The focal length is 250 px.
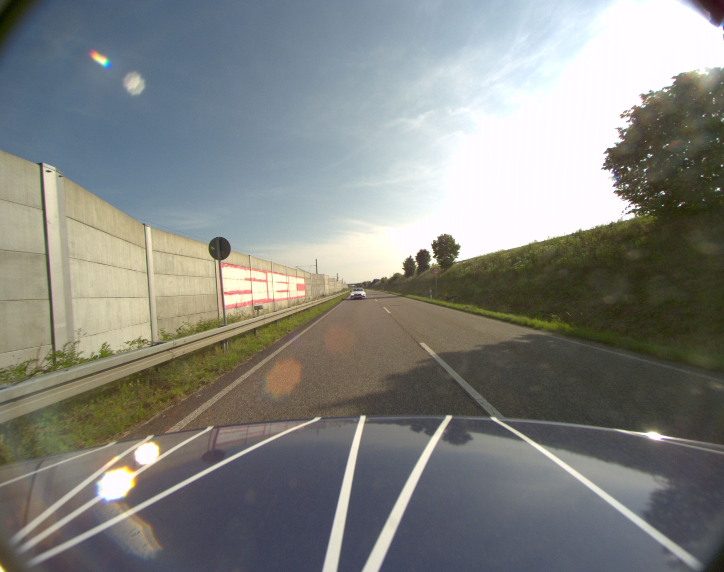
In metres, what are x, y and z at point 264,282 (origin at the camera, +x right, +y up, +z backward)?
(-9.04, 0.55, -23.19)

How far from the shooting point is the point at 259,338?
828 cm

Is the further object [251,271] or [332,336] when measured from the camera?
[251,271]

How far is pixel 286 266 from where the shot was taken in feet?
100

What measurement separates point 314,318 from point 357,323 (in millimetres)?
3088

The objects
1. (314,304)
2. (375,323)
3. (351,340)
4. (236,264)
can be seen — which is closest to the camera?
(351,340)

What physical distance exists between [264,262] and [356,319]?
1443 centimetres

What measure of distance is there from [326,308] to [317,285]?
2920 centimetres

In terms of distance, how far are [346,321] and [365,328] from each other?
2151 mm

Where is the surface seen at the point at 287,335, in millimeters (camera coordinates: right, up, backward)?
(-2655, -1611, -8901)

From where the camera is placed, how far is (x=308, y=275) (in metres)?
43.2

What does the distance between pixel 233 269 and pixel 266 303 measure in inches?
250

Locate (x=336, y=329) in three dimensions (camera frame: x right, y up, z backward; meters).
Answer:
(-1.10, -1.62, -10.23)

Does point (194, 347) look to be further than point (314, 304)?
No

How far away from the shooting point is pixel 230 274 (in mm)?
17398

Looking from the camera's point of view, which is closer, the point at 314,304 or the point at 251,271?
the point at 314,304

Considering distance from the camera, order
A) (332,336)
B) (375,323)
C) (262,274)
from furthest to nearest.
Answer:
(262,274)
(375,323)
(332,336)

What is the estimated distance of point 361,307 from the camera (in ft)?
65.5

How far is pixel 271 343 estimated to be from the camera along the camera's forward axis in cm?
756

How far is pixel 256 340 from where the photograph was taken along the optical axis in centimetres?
797

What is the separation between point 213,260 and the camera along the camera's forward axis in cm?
645

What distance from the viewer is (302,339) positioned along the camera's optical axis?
8.40 metres

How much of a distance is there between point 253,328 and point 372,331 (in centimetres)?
406
